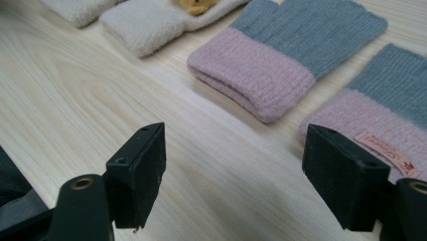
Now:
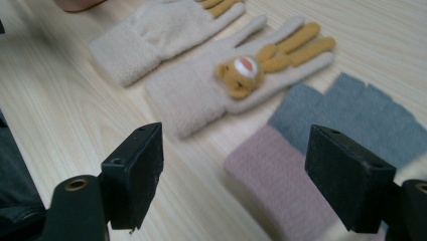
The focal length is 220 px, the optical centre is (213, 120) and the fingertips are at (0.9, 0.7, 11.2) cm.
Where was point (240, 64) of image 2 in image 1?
out of view
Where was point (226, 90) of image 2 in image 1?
[183, 11]
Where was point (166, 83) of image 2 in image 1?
[122, 11]
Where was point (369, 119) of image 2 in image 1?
[324, 15]
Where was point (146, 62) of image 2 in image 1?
[100, 0]
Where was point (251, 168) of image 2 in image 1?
[214, 59]
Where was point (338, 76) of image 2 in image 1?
out of view
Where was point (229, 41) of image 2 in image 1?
out of view
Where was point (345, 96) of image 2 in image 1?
[300, 2]
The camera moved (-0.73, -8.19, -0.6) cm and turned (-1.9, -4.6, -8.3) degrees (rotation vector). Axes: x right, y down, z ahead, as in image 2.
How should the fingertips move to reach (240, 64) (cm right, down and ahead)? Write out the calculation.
Match in image 1: out of view, so can't triangulate
Estimated depth ≈ 19.8 cm
Right of the camera = (x − centre x) × depth / focal length = (240 − 213) × 19.8 / 220 = 2.4 cm
Down from the camera = (y − centre y) × depth / focal length = (64 − 120) × 19.8 / 220 = -5.0 cm
Offset = (right, down, depth) − fingertips = (2.4, -5.0, 19.8) − (0.9, 0.7, 11.2) = (1.5, -5.7, 8.6) cm
Would closing now pinch that exact spot? no
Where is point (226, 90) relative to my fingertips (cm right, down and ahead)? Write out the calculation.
Match in image 1: (183, 11)
Lens distortion: small
With the camera's turn undone = (183, 11) rotated by (1.9, 4.6, 8.3) degrees = (217, 0)
Parallax in y = 0 − 90 = -90 px
Pixels from centre = 0 − 120 = -120 px
Depth = (focal length × move down − pixels from centre × move ahead) / parallax = (220 × (-8.19) − (-120) × (-0.6)) / (-90) = (-1801.8 − 72) / (-90) = -1873.8 / (-90) = 20.8 cm
Right of the camera = (x − centre x) × depth / focal length = (226 − 213) × 20.8 / 220 = 1.2 cm
Down from the camera = (y − centre y) × depth / focal length = (90 − 120) × 20.8 / 220 = -2.8 cm
Offset = (right, down, depth) − fingertips = (1.2, -2.8, 20.8) − (0.9, 0.7, 11.2) = (0.3, -3.5, 9.6) cm
Would closing now pinch that exact spot? no
